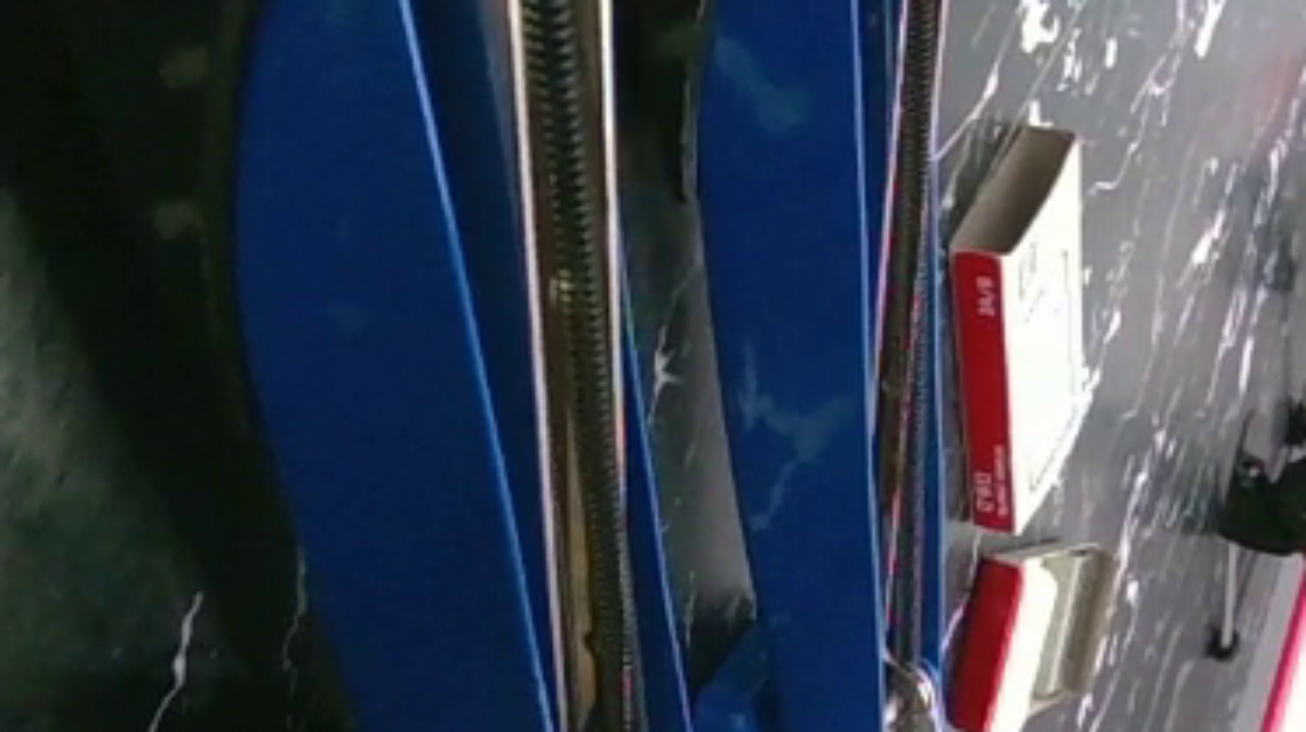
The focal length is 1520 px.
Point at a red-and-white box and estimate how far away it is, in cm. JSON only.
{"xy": [1017, 243], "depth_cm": 25.7}
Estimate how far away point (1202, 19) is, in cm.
39.0
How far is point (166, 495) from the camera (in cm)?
11.7
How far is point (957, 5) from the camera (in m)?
0.24
